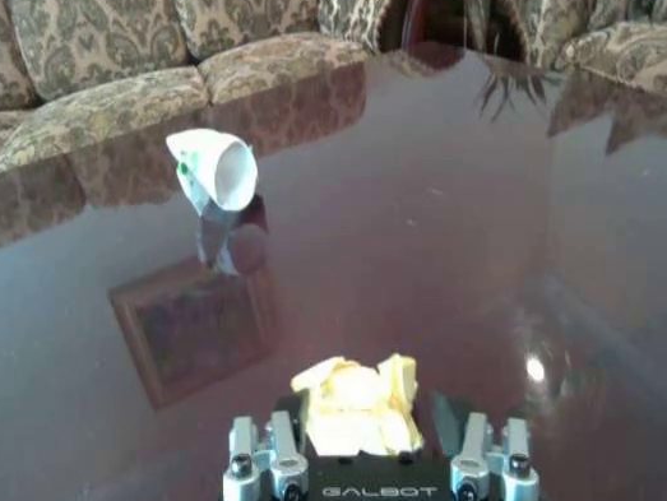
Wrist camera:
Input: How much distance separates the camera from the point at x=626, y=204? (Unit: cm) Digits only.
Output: 39.2
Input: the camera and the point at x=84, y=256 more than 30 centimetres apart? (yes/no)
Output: Yes.
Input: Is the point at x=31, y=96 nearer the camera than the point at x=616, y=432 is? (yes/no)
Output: No.
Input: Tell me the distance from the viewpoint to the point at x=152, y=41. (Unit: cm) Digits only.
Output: 159.5
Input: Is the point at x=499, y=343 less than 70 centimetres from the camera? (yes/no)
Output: Yes.
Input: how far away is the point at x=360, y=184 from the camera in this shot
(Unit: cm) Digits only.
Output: 51.0
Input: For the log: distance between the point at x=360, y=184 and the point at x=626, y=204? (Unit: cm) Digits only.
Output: 27.8
